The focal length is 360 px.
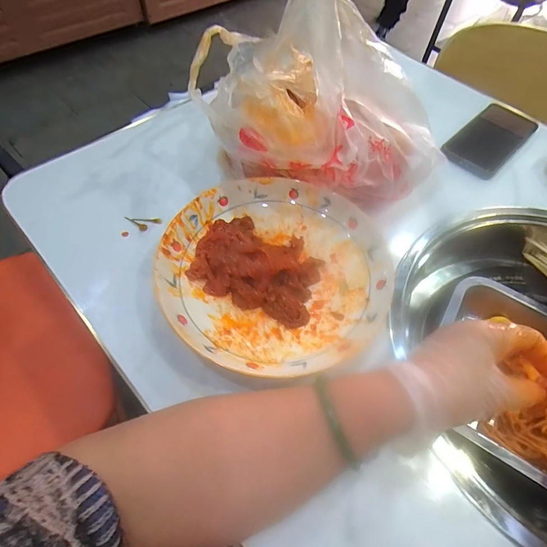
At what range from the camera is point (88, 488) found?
0.214 m

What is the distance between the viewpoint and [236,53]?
0.449 meters

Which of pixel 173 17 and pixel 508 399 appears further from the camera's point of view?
pixel 173 17

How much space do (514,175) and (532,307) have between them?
8.09 inches

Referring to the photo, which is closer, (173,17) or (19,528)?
(19,528)

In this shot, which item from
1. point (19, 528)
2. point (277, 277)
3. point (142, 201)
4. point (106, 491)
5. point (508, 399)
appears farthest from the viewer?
point (142, 201)

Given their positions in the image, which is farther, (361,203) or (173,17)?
(173,17)

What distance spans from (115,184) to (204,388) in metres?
0.284

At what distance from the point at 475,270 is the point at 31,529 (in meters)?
0.521

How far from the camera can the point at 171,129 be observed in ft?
1.724

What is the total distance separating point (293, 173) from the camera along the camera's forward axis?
40.7 centimetres

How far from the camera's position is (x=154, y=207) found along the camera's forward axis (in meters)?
0.442

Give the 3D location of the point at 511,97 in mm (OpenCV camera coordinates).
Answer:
(439, -325, 659)

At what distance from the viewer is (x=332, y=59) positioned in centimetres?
30.3

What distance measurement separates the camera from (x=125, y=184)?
45.0cm

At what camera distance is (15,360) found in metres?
0.690

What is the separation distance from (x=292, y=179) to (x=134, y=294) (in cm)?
21.6

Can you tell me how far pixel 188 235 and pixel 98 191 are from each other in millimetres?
146

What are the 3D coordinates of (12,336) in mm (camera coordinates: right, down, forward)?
(-507, 122, 692)

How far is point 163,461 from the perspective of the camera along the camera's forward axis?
0.727 ft

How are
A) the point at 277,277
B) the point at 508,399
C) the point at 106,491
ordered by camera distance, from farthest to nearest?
the point at 277,277, the point at 508,399, the point at 106,491

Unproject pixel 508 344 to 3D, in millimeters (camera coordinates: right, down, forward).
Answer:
(182, 55, 277)

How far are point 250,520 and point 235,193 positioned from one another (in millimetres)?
310
